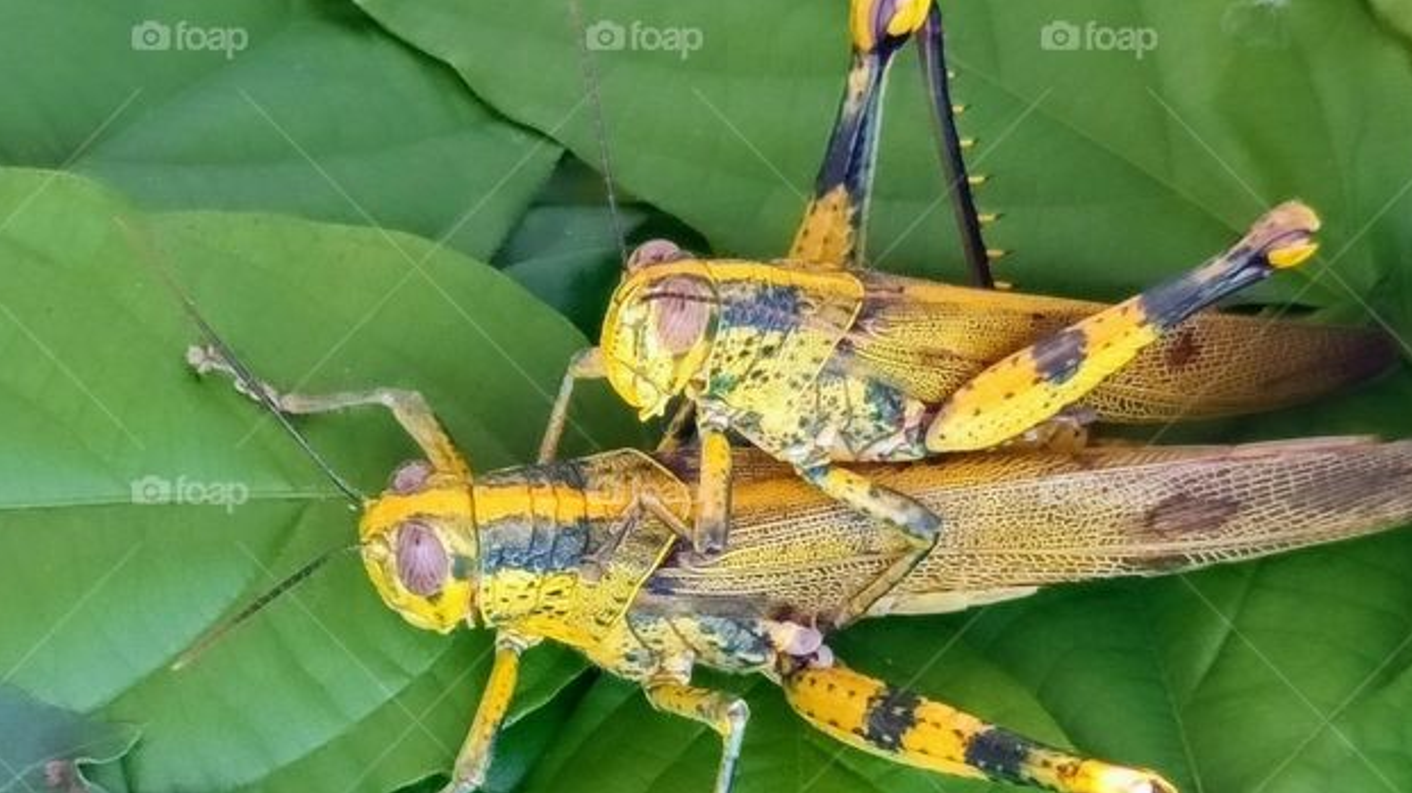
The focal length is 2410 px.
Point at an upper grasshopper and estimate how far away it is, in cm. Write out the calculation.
Pixel: (926, 337)
Endpoints: (571, 364), (1376, 344)
Size in the image = √((1376 − 571)² + (364 − 344)²) = 805 px
Real size ≈ 5.1 cm
Distance from the camera = focal length × real size ÷ size in the image = 2410 × 5.1 ÷ 805 = 15.3 cm
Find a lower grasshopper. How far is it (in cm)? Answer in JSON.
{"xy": [815, 582], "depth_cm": 15.6}
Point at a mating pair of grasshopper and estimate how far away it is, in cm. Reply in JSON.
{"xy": [896, 489], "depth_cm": 15.6}
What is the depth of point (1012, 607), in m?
0.156
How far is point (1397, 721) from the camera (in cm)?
14.2
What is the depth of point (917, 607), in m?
0.156
